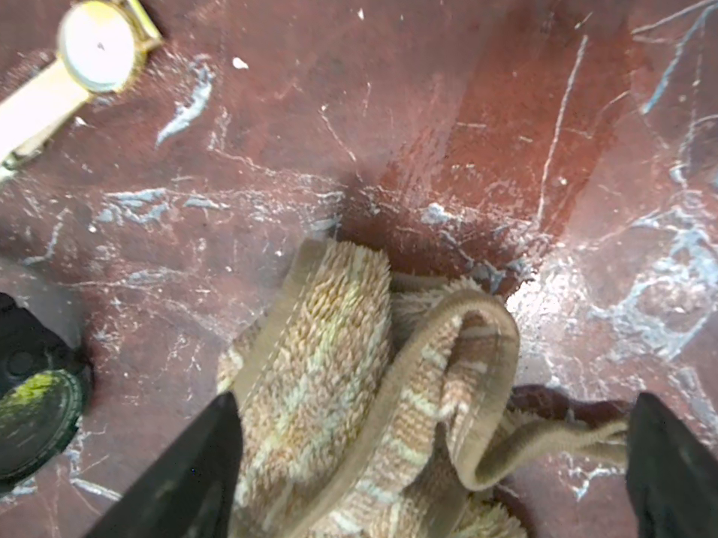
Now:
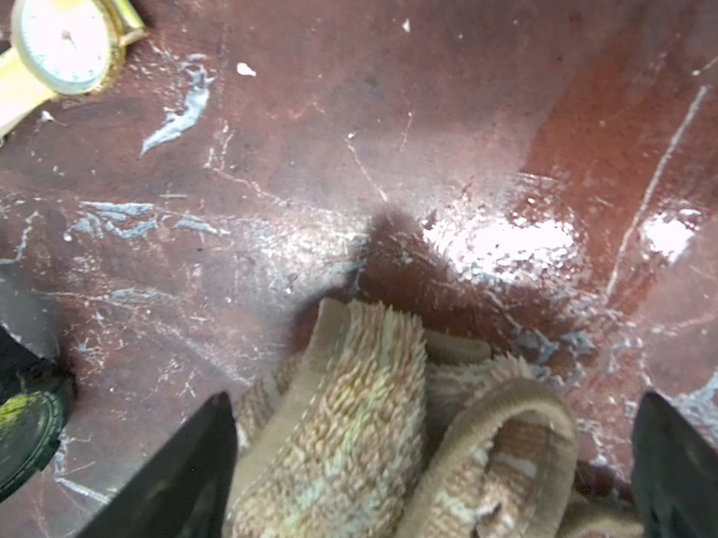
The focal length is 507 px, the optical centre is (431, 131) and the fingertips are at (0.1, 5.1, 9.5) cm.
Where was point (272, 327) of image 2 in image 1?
[265, 289]
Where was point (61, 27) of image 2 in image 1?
[96, 39]
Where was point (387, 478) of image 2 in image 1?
[360, 375]
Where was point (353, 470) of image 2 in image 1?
[330, 366]
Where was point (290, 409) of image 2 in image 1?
[276, 316]
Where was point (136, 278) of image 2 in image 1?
[150, 260]
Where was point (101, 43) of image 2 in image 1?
[128, 48]
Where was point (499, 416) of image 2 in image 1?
[449, 313]
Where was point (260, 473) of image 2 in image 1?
[254, 381]
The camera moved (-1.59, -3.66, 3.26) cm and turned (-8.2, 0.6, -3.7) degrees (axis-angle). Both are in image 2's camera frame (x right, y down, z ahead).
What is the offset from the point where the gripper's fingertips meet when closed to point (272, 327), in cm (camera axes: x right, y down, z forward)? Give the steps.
Match in image 1: (265, 289)
Lens distortion: small
With the camera's turn undone = (265, 289) rotated by (8.2, -0.6, 3.7) degrees = (257, 202)
Parallax in y = 202 − 327 = -125 px
Pixels from centre = 202 − 131 = 71 px
Depth = (focal length × move down − pixels from centre × move ahead) / parallax = (507 × (-3.66) − 71 × 3.26) / (-125) = (-1855.62 − 231.46) / (-125) = -2087.08 / (-125) = 16.7 cm
Right of the camera ≈ -5.2 cm
Down from the camera ≈ 6.0 cm
Offset = (right, down, depth) − fingertips = (-5.2, 6.0, 16.7) − (0.1, 5.1, 9.5) = (-5.3, 0.9, 7.2) cm
Is that point where the fingertips would close? no
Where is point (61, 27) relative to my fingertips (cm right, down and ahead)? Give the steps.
Match in image 1: (96, 39)
Lens distortion: small
With the camera's turn undone = (96, 39) rotated by (8.2, -0.6, 3.7) degrees = (84, -62)
Parallax in y = -62 − 27 = -89 px
Pixels from centre = -62 − 131 = -193 px
Depth = (focal length × move down − pixels from centre × move ahead) / parallax = (507 × (-3.66) − (-193) × 3.26) / (-89) = (-1855.62 − (-629.18)) / (-89) = -1226.44 / (-89) = 13.8 cm
Right of the camera ≈ -10.1 cm
Down from the camera ≈ -2.6 cm
Offset = (right, down, depth) − fingertips = (-10.1, -2.6, 13.8) − (0.1, 5.1, 9.5) = (-10.2, -7.7, 4.3) cm
Is that point where the fingertips would close? no
